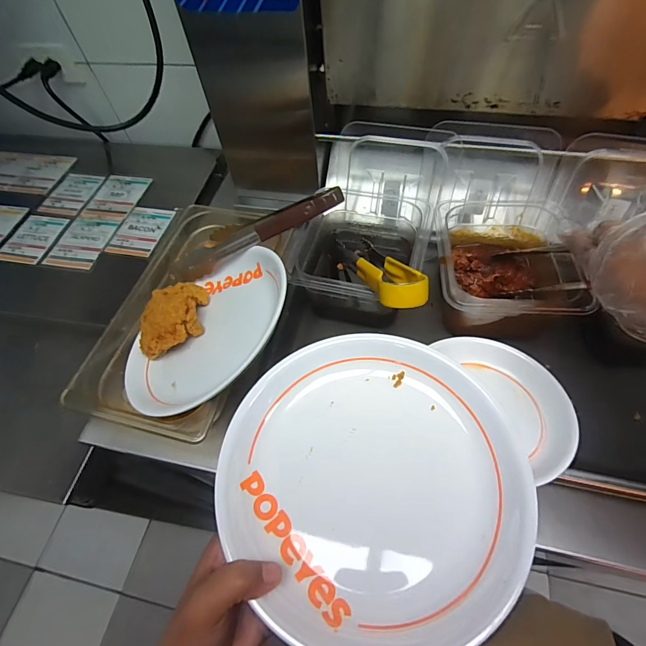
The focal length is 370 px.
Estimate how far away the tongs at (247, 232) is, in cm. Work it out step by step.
Opposite edges: (171, 276), (338, 187)
True span ≈ 23.7 cm
Span in the image = √((338 - 171)² + (276 - 187)²) = 189 px
Depth = focal length · true span / span in the image = 370 · 23.7 / 189 = 46.4 cm
